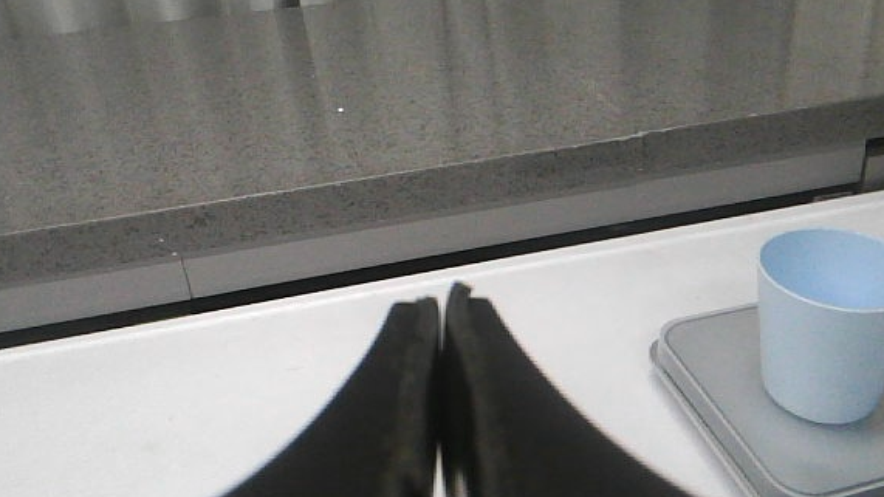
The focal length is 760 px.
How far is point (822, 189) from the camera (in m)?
0.690
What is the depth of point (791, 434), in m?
0.404
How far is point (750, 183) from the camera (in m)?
0.669
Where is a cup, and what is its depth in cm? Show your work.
Pixel: (838, 291)
Edges: (841, 231), (841, 423)
Size in pixels = 423 - 231 = 192 px
Physical size ≈ 10.1 cm
Distance = focal length × physical size / size in pixels = 760 × 10.1 / 192 = 40.0 cm
